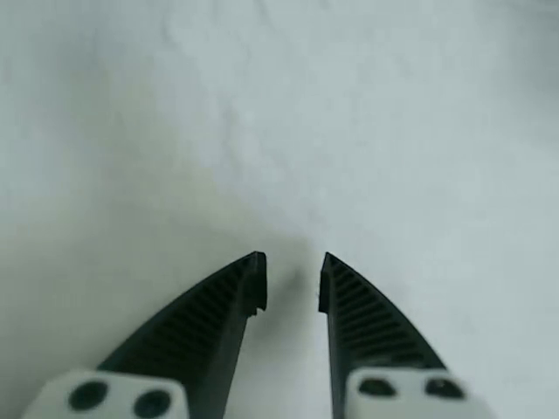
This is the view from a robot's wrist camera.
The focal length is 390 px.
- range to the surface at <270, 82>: 13.7 centimeters
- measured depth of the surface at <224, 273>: 11.5 centimeters
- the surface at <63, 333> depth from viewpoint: 13.2 centimeters
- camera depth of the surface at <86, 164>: 13.7 centimeters
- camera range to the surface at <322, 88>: 13.6 centimeters
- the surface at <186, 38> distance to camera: 13.9 centimeters
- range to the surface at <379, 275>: 13.1 centimeters
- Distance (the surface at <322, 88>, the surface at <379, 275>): 6.6 centimeters
